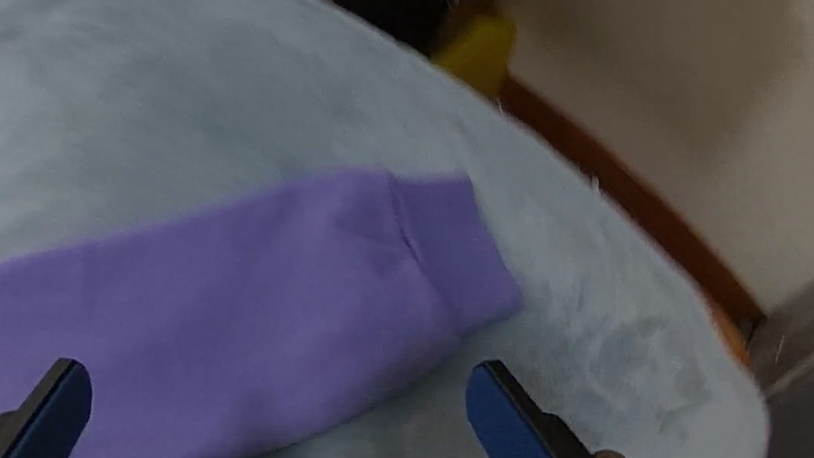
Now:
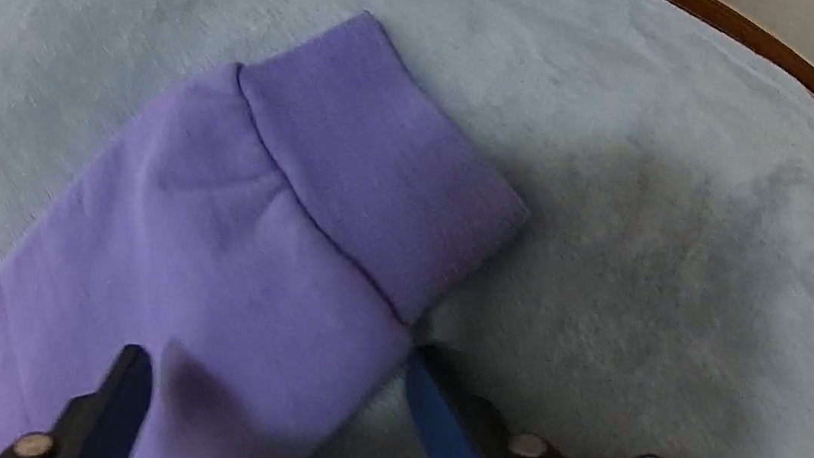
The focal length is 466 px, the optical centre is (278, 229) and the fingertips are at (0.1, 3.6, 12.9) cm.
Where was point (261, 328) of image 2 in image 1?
[392, 322]
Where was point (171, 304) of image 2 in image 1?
[336, 300]
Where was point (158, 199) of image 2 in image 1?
[334, 234]
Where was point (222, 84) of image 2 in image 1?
[381, 182]
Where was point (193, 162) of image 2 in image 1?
[362, 221]
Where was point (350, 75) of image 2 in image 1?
[453, 208]
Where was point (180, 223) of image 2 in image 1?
[353, 253]
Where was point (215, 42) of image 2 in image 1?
[368, 148]
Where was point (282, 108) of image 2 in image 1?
[416, 212]
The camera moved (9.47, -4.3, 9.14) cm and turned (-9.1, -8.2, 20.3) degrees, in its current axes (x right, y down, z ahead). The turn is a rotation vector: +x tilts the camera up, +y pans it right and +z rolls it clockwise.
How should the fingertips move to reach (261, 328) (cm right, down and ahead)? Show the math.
Same point in image 1: (392, 322)
Lens distortion: small
With the camera's turn undone = (392, 322) rotated by (9.1, 8.2, -20.3) degrees = (476, 192)
Shift in x = 476 - 261 = 215 px
Pixels from centre = 476 - 278 = 198 px
Depth = (focal length · move right - pixels from centre · move ahead) / shift = (466 · 9.47 - 198 · 9.14) / 215 = (4413.02 - 1809.72) / 215 = 2603.3 / 215 = 12.1 cm
Right of the camera = (x - centre x) · depth / focal length = (261 - 278) · 12.1 / 466 = -0.4 cm
Down from the camera = (y - centre y) · depth / focal length = (328 - 229) · 12.1 / 466 = 2.6 cm
From the fingertips = (right, down, depth) - fingertips = (-0.4, 2.6, 12.1) - (0.1, 3.6, 12.9) = (-0.5, -1.0, -0.8) cm
If I closed now, would that point be between the fingertips? maybe
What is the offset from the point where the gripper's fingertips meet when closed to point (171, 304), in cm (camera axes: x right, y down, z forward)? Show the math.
Same point in image 1: (336, 300)
Lens distortion: small
With the camera's turn undone = (336, 300) rotated by (9.1, 8.2, -20.3) degrees = (412, 191)
Shift in x = 412 - 171 = 241 px
Pixels from centre = 412 - 278 = 134 px
Depth = (focal length · move right - pixels from centre · move ahead) / shift = (466 · 9.47 - 134 · 9.14) / 241 = (4413.02 - 1224.76) / 241 = 3188.26 / 241 = 13.2 cm
Right of the camera = (x - centre x) · depth / focal length = (171 - 278) · 13.2 / 466 = -3.0 cm
Down from the camera = (y - centre y) · depth / focal length = (304 - 229) · 13.2 / 466 = 2.1 cm
From the fingertips = (right, down, depth) - fingertips = (-3.0, 2.1, 13.2) - (0.1, 3.6, 12.9) = (-3.1, -1.5, 0.3) cm
If I closed now, would that point be between the fingertips? maybe
